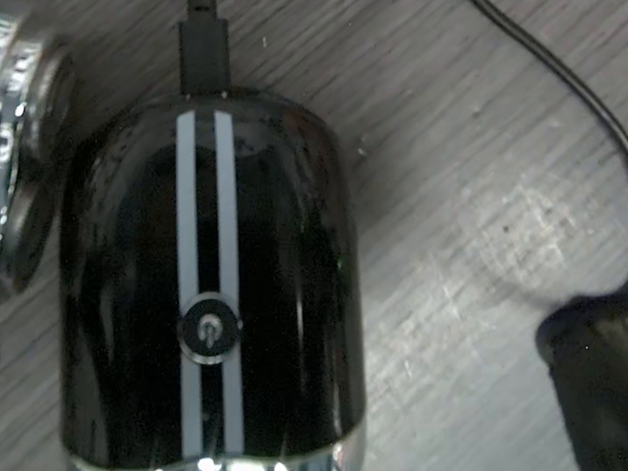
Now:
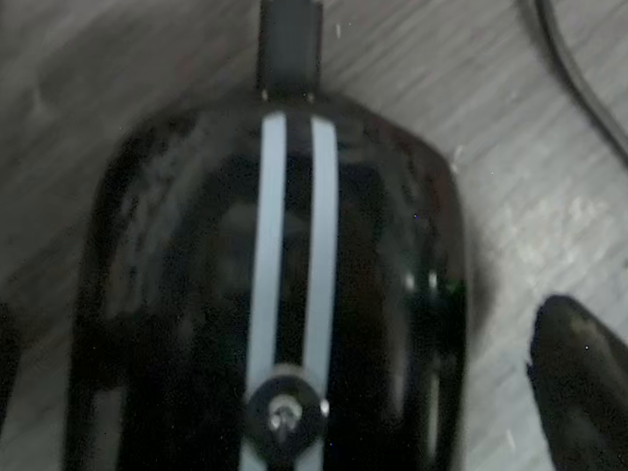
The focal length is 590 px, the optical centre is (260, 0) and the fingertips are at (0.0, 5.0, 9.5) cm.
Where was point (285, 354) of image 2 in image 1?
[206, 286]
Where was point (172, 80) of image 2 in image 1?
[132, 83]
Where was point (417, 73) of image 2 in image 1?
[330, 75]
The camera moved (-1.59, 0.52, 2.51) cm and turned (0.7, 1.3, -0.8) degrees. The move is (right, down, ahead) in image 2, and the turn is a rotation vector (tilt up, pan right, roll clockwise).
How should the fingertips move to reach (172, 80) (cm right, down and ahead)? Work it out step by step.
Same point in image 1: (132, 83)
Lens distortion: small
Without the rotation = (132, 83) rotated by (-0.7, -1.3, 0.8) degrees = (116, 89)
Parallax in x = 116 - 172 = -56 px
Pixels from centre = 116 - 260 = -144 px
Depth = (focal length * move right - pixels from centre * move ahead) / parallax = (590 * (-1.59) - (-144) * 2.51) / (-56) = (-938.1 - (-361.44)) / (-56) = -576.66 / (-56) = 10.3 cm
Right of the camera = (x - centre x) * depth / focal length = (172 - 260) * 10.3 / 590 = -1.5 cm
Down from the camera = (y - centre y) * depth / focal length = (80 - 0) * 10.3 / 590 = 1.4 cm
Offset = (right, down, depth) - fingertips = (-1.5, 1.4, 10.3) - (0.0, 5.0, 9.5) = (-1.5, -3.6, 0.8) cm
If I closed now, would that point be between the fingertips? no
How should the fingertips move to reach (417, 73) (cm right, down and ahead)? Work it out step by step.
Same point in image 1: (330, 75)
Lens distortion: small
Without the rotation = (330, 75) rotated by (-0.7, -1.3, 0.8) degrees = (315, 83)
Parallax in x = 315 - 417 = -102 px
Pixels from centre = 315 - 260 = 55 px
Depth = (focal length * move right - pixels from centre * move ahead) / parallax = (590 * (-1.59) - 55 * 2.51) / (-102) = (-938.1 - 138.05) / (-102) = -1076.15 / (-102) = 10.6 cm
Right of the camera = (x - centre x) * depth / focal length = (417 - 260) * 10.6 / 590 = 2.8 cm
Down from the camera = (y - centre y) * depth / focal length = (73 - 0) * 10.6 / 590 = 1.3 cm
Offset = (right, down, depth) - fingertips = (2.8, 1.3, 10.6) - (0.0, 5.0, 9.5) = (2.8, -3.7, 1.1) cm
If I closed now, would that point be between the fingertips? no
